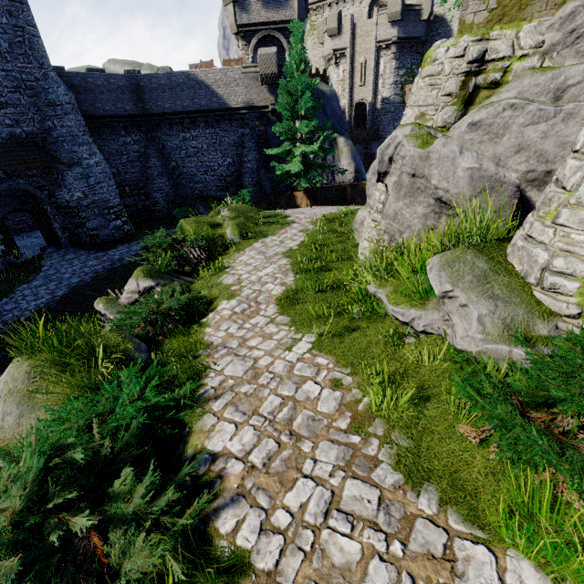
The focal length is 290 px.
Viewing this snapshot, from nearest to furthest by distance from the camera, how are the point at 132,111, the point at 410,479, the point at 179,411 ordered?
the point at 410,479, the point at 179,411, the point at 132,111

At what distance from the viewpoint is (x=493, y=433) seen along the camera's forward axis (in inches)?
114

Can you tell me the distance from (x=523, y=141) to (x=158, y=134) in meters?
26.9

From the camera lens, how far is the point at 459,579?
7.23ft

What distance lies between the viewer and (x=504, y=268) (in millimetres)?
4117

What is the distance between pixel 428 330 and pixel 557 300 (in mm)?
1573

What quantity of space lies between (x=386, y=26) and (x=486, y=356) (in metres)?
40.6

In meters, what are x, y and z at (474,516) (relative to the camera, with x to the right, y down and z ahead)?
(1.63, 2.00, 2.60)

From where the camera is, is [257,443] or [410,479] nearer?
[410,479]

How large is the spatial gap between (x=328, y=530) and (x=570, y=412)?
246cm

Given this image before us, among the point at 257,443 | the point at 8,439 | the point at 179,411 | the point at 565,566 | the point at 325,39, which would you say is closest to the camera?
the point at 565,566

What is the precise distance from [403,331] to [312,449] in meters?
2.57

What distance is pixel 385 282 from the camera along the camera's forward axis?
5484 millimetres

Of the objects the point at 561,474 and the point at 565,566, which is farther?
the point at 561,474

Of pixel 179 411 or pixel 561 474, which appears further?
pixel 179 411

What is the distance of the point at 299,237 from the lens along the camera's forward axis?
11.5m

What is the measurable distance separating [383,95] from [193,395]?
40.4 m

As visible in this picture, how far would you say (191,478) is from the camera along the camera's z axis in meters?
3.34

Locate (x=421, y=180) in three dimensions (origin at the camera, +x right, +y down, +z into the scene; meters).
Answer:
(2.46, -2.13, 5.56)

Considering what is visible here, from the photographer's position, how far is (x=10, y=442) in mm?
4617

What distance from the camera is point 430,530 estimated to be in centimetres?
253

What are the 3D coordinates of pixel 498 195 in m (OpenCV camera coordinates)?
(3.52, -1.64, 4.97)

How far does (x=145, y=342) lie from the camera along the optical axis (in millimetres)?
6305
